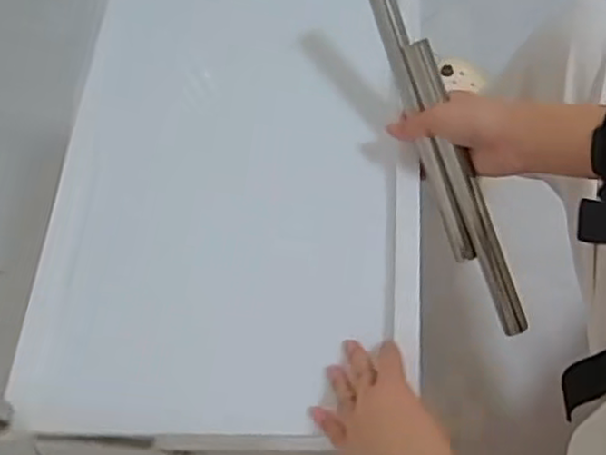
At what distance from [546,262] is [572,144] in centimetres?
60.7

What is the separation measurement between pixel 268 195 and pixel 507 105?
0.939 feet

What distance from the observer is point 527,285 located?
104.0 centimetres

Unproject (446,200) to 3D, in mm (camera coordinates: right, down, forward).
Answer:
(119, -23, 557)

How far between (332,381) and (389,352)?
0.046m

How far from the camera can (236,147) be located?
677 mm

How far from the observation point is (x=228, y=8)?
65.3cm

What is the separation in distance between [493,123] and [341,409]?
227 mm

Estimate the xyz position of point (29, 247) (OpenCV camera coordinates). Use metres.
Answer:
(-0.387, 0.018, 1.093)

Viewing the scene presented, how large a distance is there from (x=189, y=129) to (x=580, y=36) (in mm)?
382

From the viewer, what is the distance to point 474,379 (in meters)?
1.484

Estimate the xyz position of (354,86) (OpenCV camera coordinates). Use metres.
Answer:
(0.048, -0.132, 0.625)

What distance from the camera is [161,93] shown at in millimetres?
652

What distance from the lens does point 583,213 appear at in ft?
1.503

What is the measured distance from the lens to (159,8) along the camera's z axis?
646 millimetres

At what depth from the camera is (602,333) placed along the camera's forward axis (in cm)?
51.2

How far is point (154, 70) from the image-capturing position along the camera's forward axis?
0.647 meters

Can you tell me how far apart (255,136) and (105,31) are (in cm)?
16.5
